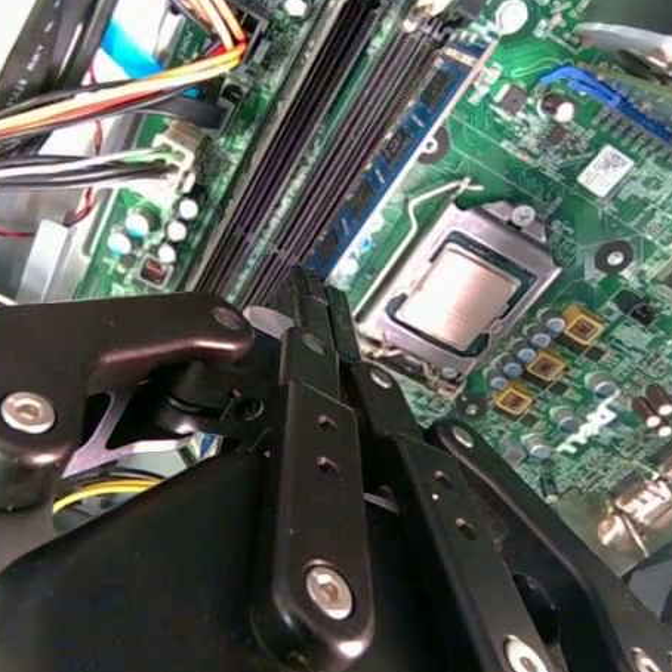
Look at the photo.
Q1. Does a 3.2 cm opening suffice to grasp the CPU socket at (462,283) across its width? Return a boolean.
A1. False

